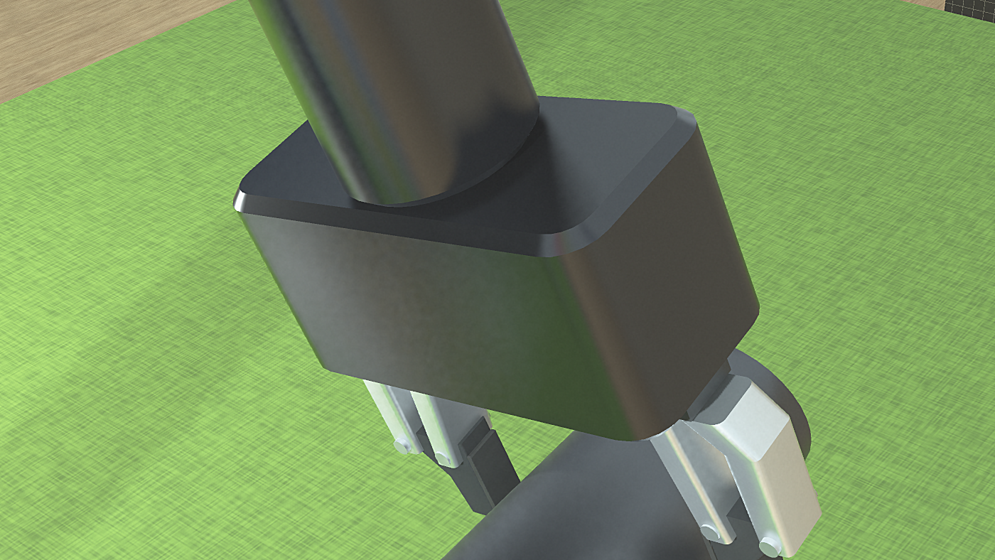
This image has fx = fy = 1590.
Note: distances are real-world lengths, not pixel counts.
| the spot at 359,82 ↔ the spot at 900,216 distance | 38.1 in. |
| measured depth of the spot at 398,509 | 37.1 in. |
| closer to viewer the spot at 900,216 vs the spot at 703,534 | The spot at 703,534. |
